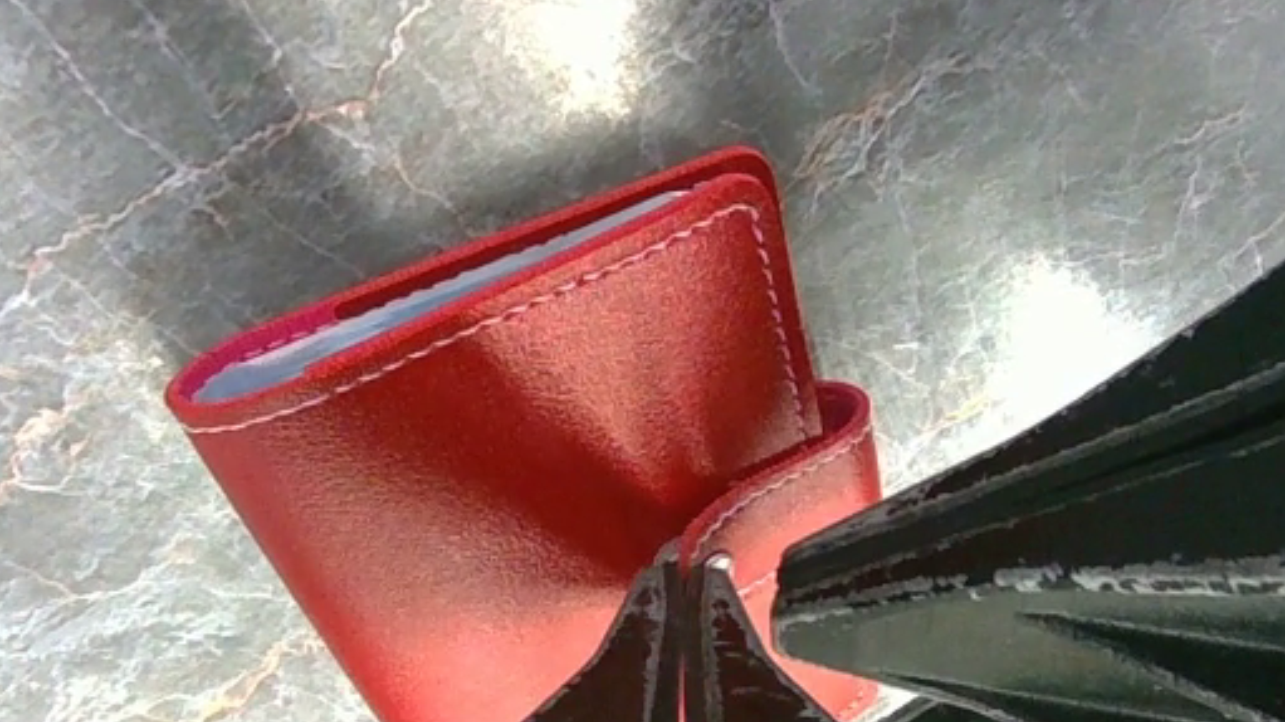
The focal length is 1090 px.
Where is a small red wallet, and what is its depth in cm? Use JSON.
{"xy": [544, 408], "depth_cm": 13.6}
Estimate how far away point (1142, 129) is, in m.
0.167
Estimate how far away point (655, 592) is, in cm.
13.2
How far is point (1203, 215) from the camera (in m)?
0.182
